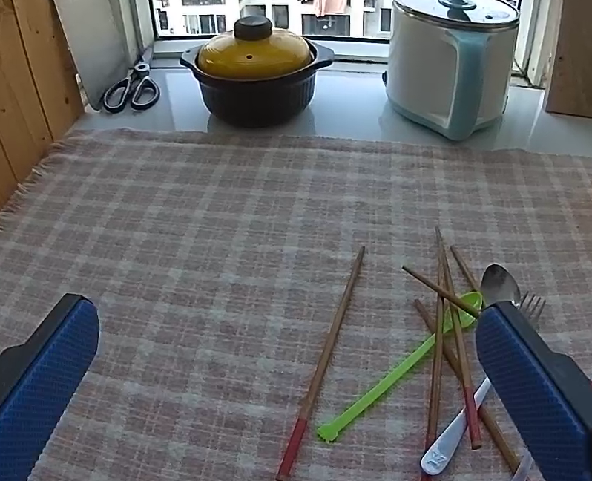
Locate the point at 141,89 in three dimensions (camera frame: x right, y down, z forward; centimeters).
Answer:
(-23.7, -22.6, 64.2)

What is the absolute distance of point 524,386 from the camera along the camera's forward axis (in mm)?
84

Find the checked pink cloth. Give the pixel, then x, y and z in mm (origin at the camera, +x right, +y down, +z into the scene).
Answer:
(170, 238), at (-120, 0, 429)

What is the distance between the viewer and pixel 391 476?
0.272 meters

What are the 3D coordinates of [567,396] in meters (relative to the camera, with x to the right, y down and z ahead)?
(0.049, 0.030, 0.070)

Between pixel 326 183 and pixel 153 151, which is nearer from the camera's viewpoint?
pixel 326 183

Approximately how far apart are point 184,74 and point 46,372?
683 mm

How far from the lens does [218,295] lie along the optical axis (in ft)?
1.258

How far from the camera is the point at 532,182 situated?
474 mm

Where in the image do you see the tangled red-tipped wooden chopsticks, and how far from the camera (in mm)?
(452, 357), 332 mm

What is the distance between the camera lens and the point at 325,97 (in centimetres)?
61.9

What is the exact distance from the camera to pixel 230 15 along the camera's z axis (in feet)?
2.306

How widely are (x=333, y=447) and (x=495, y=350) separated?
0.739ft

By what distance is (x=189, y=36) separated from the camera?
28.98 inches

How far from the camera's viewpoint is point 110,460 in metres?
0.277

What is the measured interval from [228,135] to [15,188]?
279mm

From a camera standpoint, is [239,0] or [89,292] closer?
[89,292]

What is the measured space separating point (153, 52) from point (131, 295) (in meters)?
0.516

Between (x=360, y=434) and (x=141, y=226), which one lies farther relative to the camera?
(x=141, y=226)
